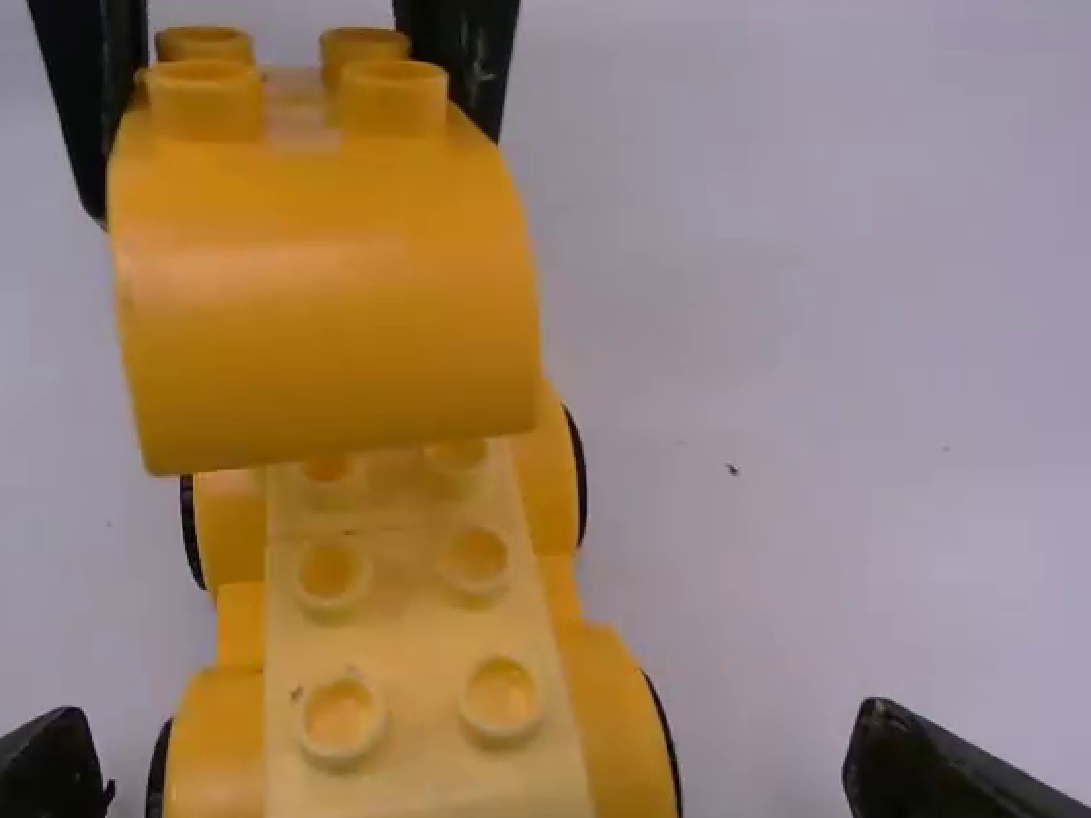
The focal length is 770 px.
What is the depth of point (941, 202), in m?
0.222
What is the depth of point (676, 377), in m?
0.169
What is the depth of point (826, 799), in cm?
11.4
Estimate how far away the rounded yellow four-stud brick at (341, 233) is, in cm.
6.0
